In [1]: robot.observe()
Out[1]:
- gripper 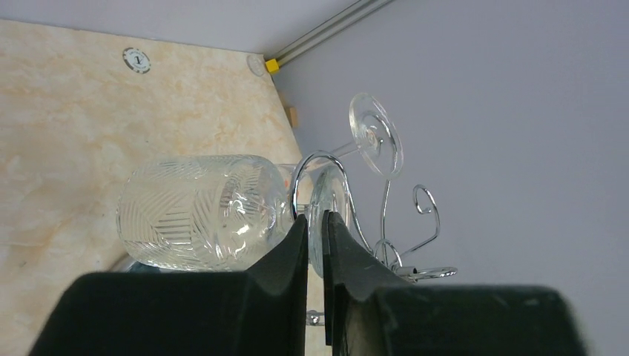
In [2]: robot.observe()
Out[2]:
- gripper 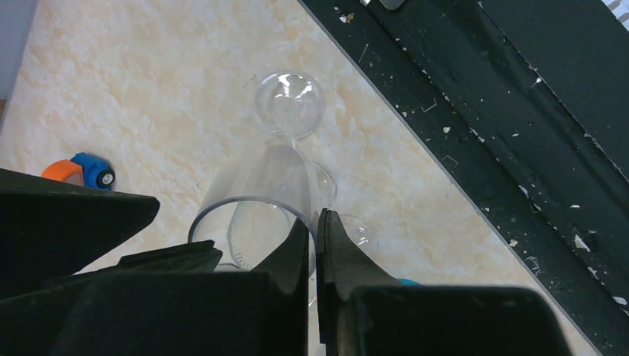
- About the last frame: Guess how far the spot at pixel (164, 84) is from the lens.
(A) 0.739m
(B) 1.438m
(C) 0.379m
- C
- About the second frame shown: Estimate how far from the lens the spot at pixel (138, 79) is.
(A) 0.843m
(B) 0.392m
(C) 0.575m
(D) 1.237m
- B
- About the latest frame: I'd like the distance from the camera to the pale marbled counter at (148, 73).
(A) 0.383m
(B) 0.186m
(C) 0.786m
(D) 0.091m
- A
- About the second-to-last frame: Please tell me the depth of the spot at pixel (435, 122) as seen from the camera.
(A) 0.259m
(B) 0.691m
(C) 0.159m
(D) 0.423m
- B
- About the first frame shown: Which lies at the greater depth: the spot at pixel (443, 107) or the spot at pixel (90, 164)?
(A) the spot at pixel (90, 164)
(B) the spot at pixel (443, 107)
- B
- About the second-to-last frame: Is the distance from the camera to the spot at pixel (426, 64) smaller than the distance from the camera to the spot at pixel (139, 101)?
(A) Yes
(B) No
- B
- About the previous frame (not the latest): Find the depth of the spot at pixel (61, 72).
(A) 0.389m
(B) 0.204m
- A
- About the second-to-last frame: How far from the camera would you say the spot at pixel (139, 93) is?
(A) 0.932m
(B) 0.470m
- B
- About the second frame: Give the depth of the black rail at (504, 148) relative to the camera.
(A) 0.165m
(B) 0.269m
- B
